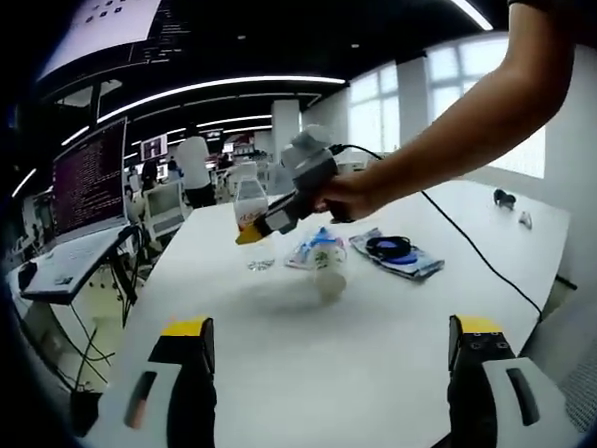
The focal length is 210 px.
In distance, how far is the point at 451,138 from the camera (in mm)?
178

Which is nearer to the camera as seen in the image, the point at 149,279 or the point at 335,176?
the point at 335,176

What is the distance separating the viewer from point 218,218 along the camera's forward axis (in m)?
0.846

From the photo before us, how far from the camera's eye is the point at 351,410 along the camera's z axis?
149mm

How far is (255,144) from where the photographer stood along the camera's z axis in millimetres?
6065

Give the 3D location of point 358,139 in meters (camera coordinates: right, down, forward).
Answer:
(1.291, -1.894, 4.322)

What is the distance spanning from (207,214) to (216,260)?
1.640 feet

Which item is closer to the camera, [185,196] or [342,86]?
[185,196]

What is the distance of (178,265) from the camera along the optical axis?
0.484 meters

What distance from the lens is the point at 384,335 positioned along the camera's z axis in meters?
0.242

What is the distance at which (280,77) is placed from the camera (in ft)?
11.526

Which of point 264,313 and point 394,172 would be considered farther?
point 264,313

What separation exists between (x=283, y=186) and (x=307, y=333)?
1595mm

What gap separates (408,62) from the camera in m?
2.303

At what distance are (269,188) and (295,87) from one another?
4.569m

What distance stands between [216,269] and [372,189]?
0.378 meters

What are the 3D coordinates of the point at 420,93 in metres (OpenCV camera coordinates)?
(1.742, -1.995, 2.338)

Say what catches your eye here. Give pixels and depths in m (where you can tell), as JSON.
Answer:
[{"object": "small pale capped bottle", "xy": [328, 269], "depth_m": 0.329}, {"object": "white table", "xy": [314, 374], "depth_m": 0.203}, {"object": "blue-white packet", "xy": [306, 250]}, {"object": "laptop", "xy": [69, 266]}, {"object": "black cable", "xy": [474, 246]}, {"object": "black disc", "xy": [394, 254], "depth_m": 0.412}]
